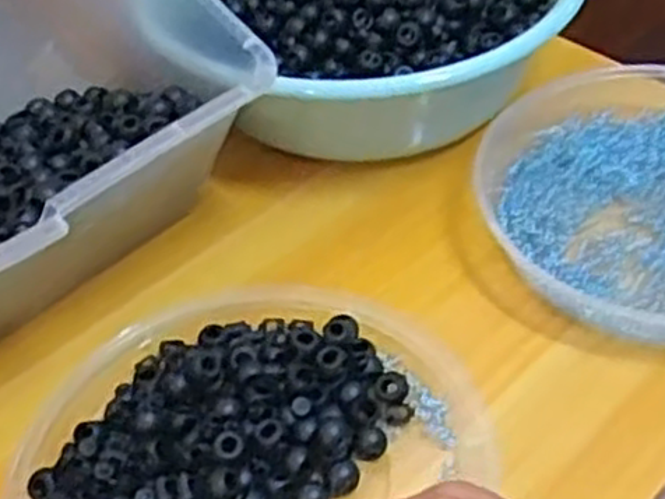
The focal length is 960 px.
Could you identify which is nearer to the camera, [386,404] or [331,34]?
[386,404]

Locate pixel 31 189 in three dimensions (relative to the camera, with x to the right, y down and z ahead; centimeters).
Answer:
(-16.2, -3.2, 53.0)

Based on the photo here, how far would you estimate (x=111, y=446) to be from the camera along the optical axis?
475 mm

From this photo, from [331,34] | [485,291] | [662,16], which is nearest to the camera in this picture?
[485,291]

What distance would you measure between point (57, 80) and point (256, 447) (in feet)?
1.022

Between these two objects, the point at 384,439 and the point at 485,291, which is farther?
the point at 485,291

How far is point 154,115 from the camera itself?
1.860ft

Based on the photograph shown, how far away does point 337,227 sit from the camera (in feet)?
1.970

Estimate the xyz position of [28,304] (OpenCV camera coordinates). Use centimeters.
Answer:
(-18.0, 3.3, 57.9)

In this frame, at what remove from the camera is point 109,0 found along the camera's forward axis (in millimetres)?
594

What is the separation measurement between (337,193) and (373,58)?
89 millimetres

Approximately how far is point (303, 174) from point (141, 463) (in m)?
0.245

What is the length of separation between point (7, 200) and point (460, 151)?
28.7 cm

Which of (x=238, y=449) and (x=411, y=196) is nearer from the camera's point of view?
(x=238, y=449)

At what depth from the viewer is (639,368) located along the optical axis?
1.684 feet

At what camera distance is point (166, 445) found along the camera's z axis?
466mm

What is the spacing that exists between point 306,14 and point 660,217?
25.9 centimetres

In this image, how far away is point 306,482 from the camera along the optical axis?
464mm

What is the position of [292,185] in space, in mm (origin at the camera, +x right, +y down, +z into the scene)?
(-26, -42, 635)

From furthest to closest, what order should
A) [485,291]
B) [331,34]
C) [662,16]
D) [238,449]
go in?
[662,16], [331,34], [485,291], [238,449]

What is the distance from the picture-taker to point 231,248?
23.18 inches

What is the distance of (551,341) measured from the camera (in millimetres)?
528

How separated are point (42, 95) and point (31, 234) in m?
0.235
